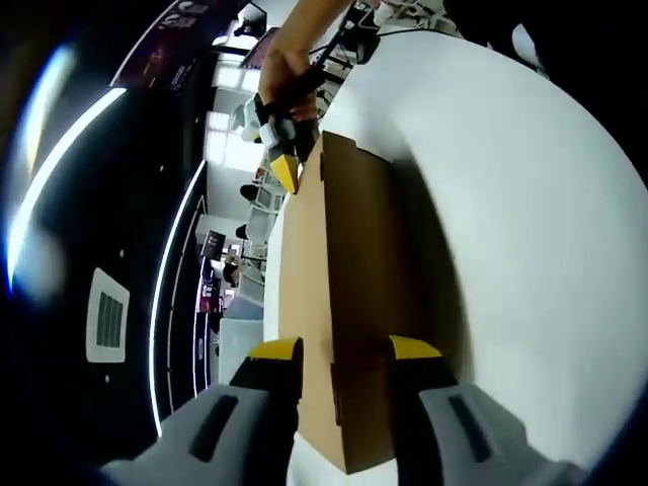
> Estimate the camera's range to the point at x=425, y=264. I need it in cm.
~17.8 centimeters
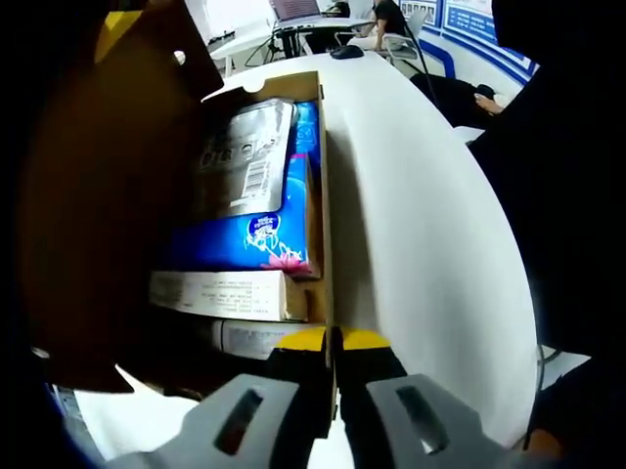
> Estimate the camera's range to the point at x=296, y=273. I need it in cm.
~13.5 centimeters
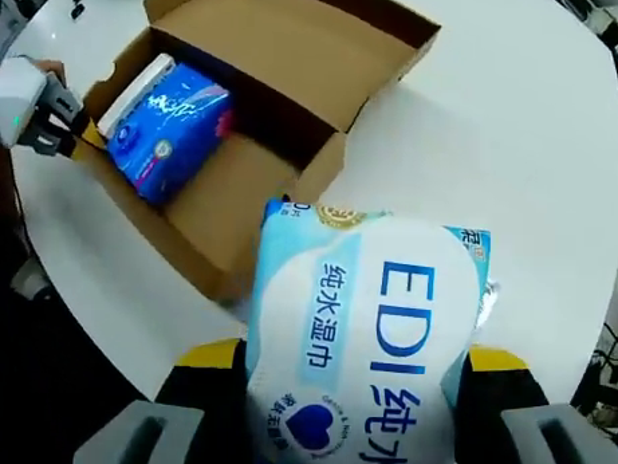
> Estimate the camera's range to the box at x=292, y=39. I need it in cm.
~22.8 centimeters
